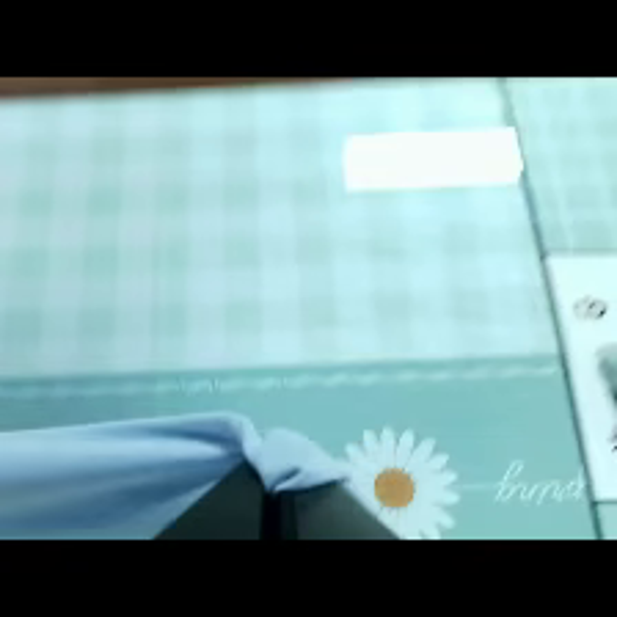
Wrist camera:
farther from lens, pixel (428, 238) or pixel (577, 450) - Pixel (428, 238).
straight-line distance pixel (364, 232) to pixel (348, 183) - 6.9 centimetres.
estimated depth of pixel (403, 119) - 78.0 centimetres.
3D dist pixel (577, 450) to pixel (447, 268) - 22.9 centimetres.
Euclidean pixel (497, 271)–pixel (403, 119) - 23.0 centimetres.
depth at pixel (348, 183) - 74.7 centimetres.
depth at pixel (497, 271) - 69.7 centimetres.
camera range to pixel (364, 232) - 72.3 centimetres.
